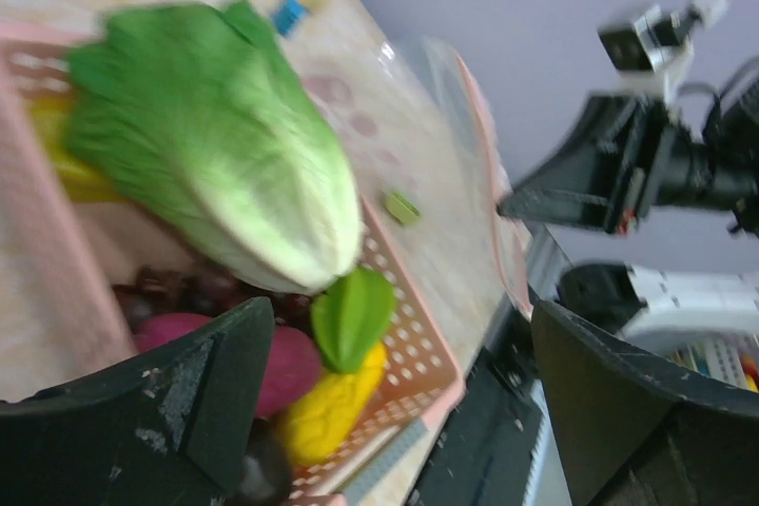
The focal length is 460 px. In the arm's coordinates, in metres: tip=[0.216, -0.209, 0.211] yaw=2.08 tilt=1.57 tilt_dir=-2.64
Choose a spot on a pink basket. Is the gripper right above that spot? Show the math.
Pink basket: at (100, 226)
Spot straight below the gripper: (179, 451)
Gap right in the picture ≈ -0.091 m
Gap up in the picture ≈ 0.118 m
Picture right, in the arm's axes = (cos(yaw), sin(yaw)) = (cos(2.08), sin(2.08)) = (-0.487, 0.873)
Picture up, in the arm's axes = (-sin(yaw), cos(yaw)) = (-0.873, -0.487)
Move = gap right × picture right + gap up × picture up = -0.091 × (-0.487, 0.873) + 0.118 × (-0.873, -0.487) = (-0.059, -0.137) m
Target = tip + move = (0.216, -0.209) + (-0.059, -0.137) = (0.157, -0.346) m
Length of the move = √((-0.059)² + (-0.137)²) = 0.149 m
Lined up (within 0.02 m)? 0.149 ≥ 0.02, so no
